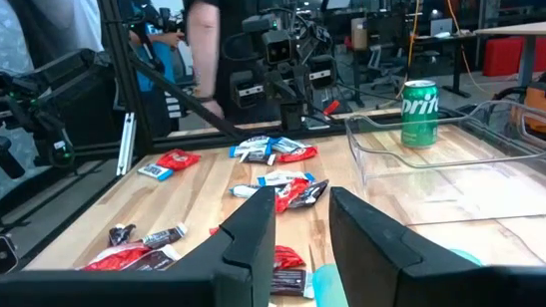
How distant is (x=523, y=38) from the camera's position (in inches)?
114.01

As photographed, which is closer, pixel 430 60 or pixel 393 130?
pixel 393 130

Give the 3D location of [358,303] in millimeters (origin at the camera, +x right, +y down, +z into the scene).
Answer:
(22, 38, 81)

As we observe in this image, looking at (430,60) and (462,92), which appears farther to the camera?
(430,60)

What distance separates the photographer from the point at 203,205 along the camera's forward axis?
1.672ft

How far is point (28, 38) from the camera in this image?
2.499m

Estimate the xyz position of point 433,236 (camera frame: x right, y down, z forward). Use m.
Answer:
(0.186, 0.096, 0.371)

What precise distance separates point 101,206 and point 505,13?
5.232m

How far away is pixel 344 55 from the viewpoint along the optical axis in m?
3.781

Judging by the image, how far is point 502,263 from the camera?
12.52 inches

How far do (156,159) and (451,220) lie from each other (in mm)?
606

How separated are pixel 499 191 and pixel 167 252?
401 millimetres

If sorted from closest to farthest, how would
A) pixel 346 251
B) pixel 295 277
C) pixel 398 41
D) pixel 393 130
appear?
1. pixel 346 251
2. pixel 295 277
3. pixel 393 130
4. pixel 398 41

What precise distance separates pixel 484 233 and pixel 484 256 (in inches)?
1.67

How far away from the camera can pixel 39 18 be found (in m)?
2.500

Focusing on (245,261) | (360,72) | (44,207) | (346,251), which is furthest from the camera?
(360,72)

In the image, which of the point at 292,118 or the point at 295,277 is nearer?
the point at 295,277

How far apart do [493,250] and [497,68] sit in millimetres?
4871

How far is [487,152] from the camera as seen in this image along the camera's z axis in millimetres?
565

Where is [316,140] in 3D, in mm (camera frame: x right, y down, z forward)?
(101, -31, 738)

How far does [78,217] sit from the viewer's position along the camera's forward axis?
1.710 feet

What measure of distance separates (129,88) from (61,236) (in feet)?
1.194

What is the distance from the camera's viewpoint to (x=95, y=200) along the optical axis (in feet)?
1.883
